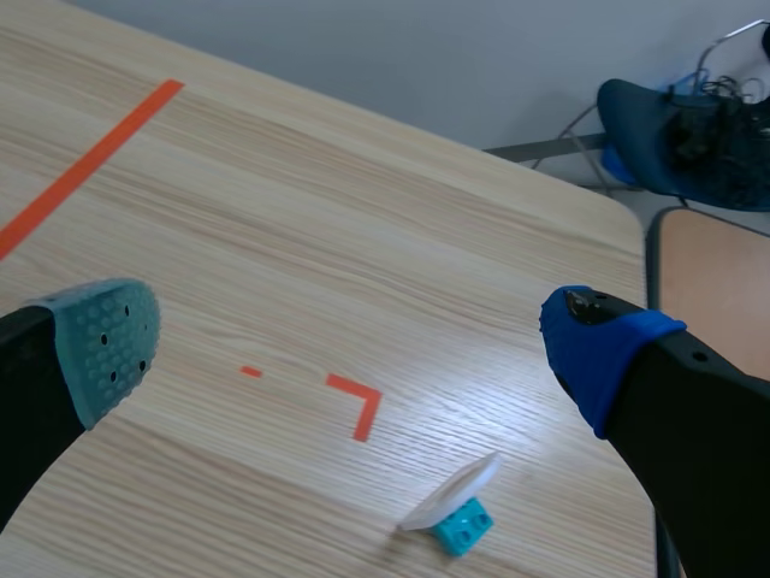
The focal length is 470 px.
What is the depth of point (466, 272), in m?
0.438
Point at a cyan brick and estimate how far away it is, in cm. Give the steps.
Pixel: (467, 525)
Endpoints: (440, 545), (486, 512)
Size in the image = √((486 − 440)² + (545 − 512)²) = 57 px
Actual size ≈ 3.6 cm
Distance from the camera = focal length × actual size ÷ size in the image = 470 × 3.6 ÷ 57 = 29.7 cm
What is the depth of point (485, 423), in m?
0.363
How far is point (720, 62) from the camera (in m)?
1.361
